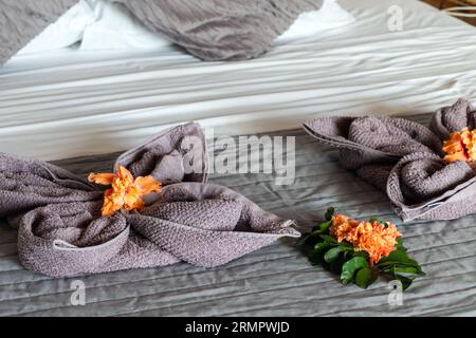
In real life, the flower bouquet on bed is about 0.20 m long.
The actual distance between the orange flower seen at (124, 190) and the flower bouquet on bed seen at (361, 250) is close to 0.39 m.
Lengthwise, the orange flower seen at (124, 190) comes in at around 0.12 m.
